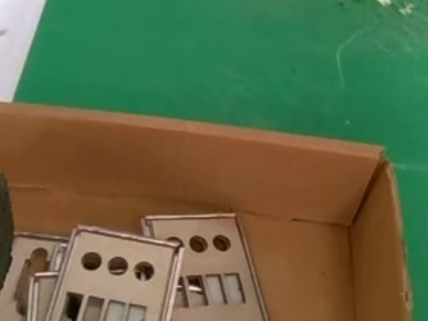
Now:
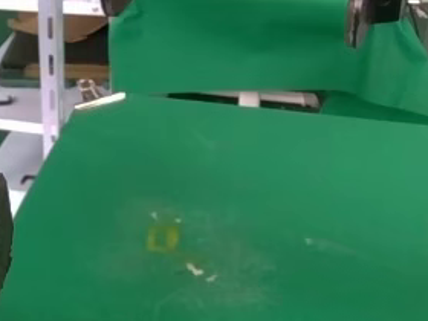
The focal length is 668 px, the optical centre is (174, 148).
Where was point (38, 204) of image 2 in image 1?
out of view
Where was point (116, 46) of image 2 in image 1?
out of view
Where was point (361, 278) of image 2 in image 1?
out of view
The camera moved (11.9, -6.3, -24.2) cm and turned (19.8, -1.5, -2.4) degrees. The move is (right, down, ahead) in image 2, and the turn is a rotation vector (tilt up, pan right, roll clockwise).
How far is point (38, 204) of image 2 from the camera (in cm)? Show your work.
Match in image 1: out of view, so can't triangulate
Depth by eye ~ 73.5 cm
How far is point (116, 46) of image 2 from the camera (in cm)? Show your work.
Match in image 1: out of view, so can't triangulate
Depth by eye ~ 144.2 cm
